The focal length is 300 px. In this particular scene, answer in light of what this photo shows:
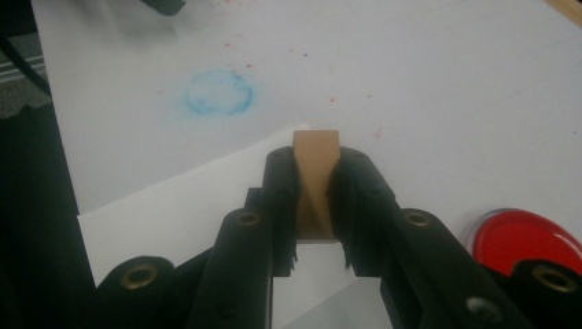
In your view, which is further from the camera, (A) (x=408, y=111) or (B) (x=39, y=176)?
(A) (x=408, y=111)

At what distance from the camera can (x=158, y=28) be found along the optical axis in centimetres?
24.6

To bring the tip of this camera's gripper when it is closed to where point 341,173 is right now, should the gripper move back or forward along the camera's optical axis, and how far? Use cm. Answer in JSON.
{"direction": "back", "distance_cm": 2.2}

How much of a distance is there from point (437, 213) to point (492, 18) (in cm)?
25.0

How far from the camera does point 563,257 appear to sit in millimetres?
175

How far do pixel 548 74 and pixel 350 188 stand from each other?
31.1 cm

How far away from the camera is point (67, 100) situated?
20.2 cm

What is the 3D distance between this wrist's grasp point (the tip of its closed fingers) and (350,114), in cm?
12.7

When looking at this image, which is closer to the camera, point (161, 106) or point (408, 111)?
point (161, 106)

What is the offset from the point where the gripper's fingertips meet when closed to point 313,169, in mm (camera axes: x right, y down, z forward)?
(-1, -5, -16)

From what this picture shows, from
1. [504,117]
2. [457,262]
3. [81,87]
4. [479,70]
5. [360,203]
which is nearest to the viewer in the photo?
[457,262]

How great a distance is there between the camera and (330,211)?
0.09 m

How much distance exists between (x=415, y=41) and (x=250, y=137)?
0.19 metres

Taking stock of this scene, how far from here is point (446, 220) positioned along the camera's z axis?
0.19m

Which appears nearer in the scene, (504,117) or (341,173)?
(341,173)

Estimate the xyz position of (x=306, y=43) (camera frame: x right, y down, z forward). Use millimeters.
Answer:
(14, -105, 259)

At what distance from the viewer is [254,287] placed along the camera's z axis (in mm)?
52

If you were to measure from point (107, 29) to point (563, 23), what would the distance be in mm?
454

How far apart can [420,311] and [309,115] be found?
176 millimetres

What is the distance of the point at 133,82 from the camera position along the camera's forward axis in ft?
0.71

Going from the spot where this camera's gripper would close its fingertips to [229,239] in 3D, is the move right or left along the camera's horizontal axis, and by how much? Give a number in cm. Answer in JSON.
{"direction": "left", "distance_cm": 2.2}

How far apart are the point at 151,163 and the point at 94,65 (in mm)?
99

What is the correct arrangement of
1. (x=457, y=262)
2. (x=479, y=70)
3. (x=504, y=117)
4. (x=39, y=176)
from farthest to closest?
1. (x=479, y=70)
2. (x=504, y=117)
3. (x=39, y=176)
4. (x=457, y=262)

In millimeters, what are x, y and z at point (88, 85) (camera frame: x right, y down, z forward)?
(-143, -56, 210)

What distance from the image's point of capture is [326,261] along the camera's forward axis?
0.17 meters

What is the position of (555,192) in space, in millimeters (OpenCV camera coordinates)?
(190, 20, 213)

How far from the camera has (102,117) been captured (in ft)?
0.65
